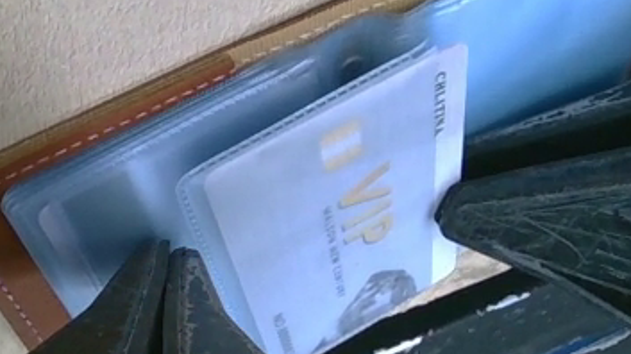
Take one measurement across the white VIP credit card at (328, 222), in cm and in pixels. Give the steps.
Real span ≈ 5.5 cm
Edges: (235, 273), (462, 150)
Apparent span = √((462 - 235)² + (273 - 150)²) = 258 px
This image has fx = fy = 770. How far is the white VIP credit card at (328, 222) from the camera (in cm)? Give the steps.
Depth = focal length × real span / apparent span = 770 × 5.5 / 258 = 16.4 cm
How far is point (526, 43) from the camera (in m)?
0.156
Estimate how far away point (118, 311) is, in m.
0.104
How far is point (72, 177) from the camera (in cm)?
13.0
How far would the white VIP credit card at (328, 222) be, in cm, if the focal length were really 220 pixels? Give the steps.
Depth = focal length × real span / apparent span = 220 × 5.5 / 258 = 4.7 cm
